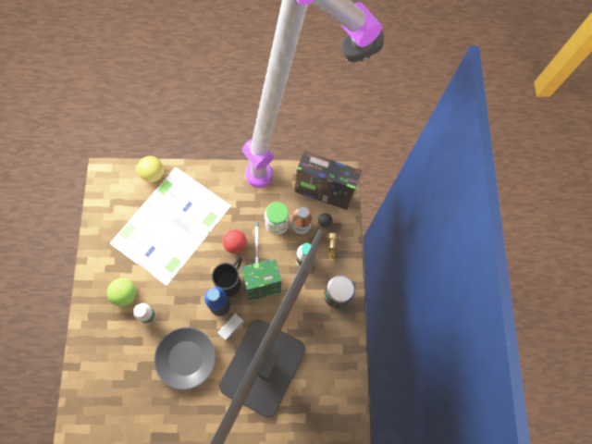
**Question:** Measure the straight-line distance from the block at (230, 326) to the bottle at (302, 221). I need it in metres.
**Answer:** Roughly 0.35 m in a straight line.

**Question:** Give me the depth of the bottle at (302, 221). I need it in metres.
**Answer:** 1.50 m from the camera.

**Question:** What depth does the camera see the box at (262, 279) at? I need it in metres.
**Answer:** 1.38 m.

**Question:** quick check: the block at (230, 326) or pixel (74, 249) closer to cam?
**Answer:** The block at (230, 326) is nearer.

